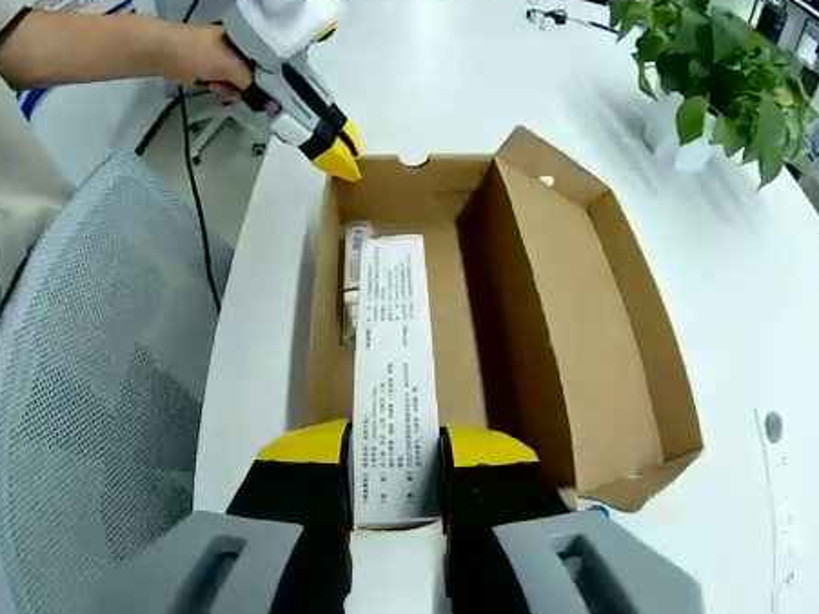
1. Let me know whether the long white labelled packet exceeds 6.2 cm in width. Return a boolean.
false
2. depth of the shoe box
24.5 cm
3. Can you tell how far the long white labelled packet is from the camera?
12.1 cm
